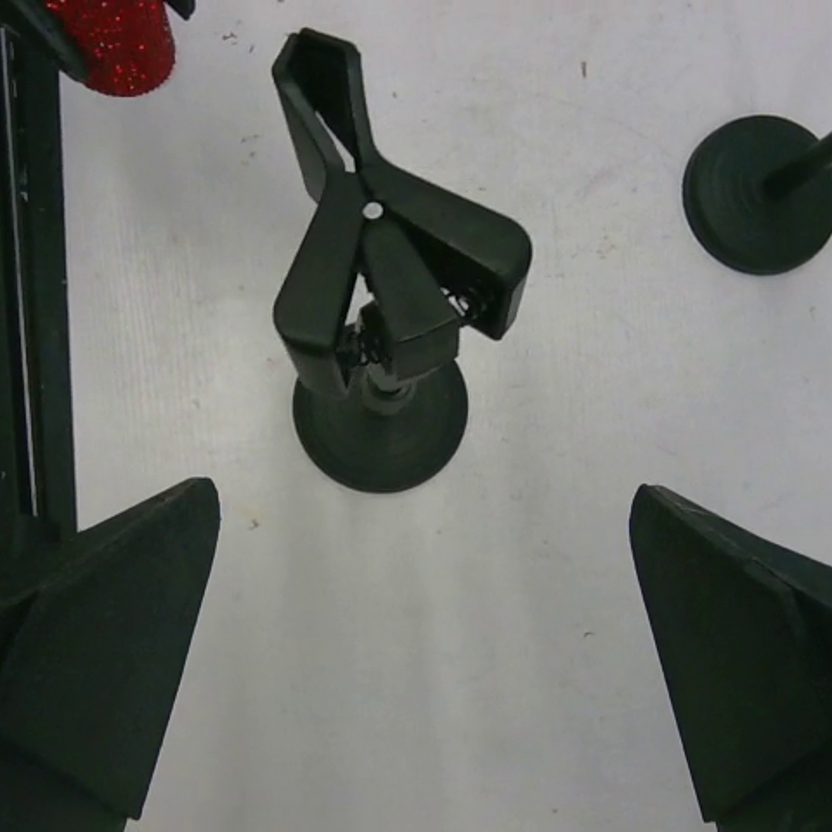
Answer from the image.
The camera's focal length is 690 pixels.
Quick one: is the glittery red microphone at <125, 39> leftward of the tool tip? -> yes
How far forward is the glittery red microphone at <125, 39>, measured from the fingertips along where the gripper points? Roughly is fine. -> Roughly 16 cm ahead of the tips.
